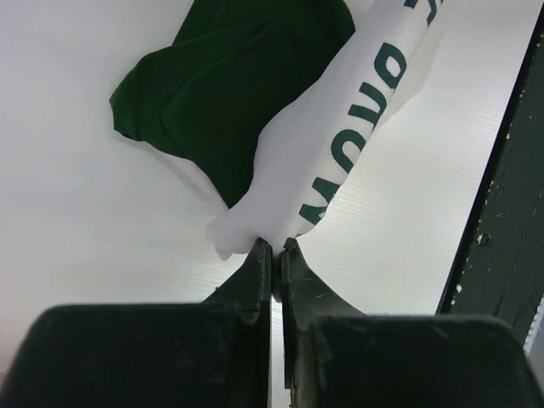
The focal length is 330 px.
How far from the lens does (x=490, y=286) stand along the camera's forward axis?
1.311ft

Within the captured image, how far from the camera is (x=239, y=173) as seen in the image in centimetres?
32.8

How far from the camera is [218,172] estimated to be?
0.327 meters

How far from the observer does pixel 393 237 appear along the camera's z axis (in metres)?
0.374

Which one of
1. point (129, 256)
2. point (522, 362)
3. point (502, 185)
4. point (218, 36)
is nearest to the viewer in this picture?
point (522, 362)

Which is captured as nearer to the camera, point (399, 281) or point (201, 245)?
point (201, 245)

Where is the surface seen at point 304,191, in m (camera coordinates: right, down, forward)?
(0.011, -0.005, 0.132)

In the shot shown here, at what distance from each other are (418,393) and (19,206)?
39.1cm

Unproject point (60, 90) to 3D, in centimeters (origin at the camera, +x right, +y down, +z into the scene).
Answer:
(-20.2, -10.7, 30.8)

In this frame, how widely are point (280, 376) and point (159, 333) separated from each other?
98 mm

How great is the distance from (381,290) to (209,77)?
294mm

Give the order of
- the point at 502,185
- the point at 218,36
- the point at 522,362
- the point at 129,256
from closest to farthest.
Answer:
the point at 522,362 → the point at 218,36 → the point at 129,256 → the point at 502,185

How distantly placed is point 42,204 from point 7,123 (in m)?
0.080

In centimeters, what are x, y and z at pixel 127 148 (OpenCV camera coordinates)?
(-14.5, -5.5, 32.3)

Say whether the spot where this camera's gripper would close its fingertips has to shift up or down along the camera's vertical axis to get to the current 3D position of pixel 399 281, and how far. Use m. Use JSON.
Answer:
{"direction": "down", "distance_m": 0.070}

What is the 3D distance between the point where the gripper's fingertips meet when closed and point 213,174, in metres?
0.196

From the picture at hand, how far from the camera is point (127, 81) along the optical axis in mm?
299

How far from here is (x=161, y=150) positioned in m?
0.320

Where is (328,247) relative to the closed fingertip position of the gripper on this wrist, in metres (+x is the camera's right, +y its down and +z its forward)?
(0.056, 0.028, 0.216)

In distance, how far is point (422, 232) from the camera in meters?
0.378

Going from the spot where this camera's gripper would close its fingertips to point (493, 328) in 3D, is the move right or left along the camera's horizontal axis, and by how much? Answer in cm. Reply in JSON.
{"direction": "right", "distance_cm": 2.1}

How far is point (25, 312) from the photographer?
33.4 centimetres

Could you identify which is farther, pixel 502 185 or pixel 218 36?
pixel 502 185

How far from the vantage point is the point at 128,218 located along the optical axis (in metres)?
0.333

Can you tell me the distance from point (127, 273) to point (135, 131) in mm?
145

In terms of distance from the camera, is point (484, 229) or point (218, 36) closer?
point (218, 36)

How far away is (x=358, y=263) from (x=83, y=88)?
0.332m
